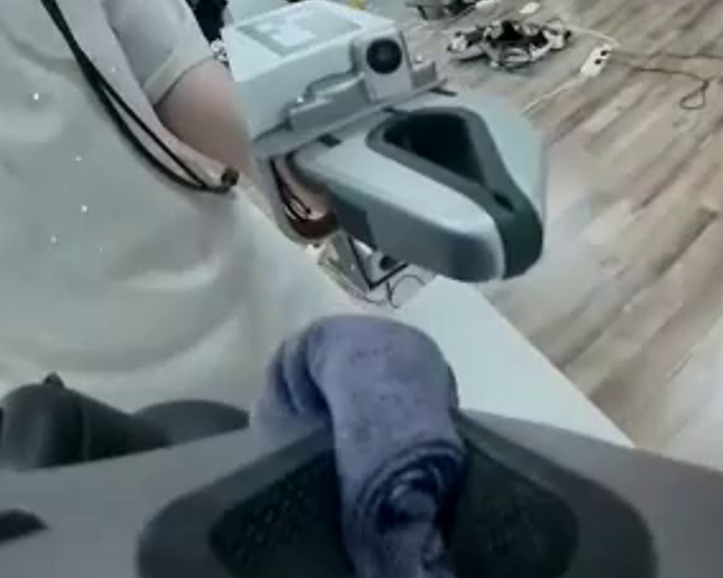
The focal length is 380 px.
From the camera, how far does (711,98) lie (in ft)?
3.48

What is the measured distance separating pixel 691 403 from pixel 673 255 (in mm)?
434

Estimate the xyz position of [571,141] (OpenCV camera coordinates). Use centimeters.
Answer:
(85.3, -57.9, 133.9)

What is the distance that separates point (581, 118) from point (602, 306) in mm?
913

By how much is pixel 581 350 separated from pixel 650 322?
203 millimetres

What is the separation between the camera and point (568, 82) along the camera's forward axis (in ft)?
5.03

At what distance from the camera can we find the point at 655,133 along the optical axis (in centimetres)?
114.2

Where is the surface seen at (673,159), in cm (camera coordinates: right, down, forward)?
(110.2, -42.0, 105.1)

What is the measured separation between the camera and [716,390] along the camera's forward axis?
711 millimetres

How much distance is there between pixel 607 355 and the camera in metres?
0.91

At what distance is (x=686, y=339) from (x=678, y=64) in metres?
1.37

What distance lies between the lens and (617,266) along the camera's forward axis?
1007mm

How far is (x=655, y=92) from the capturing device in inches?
48.36

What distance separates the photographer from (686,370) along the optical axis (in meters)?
0.78

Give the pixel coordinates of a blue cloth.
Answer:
[367,388]
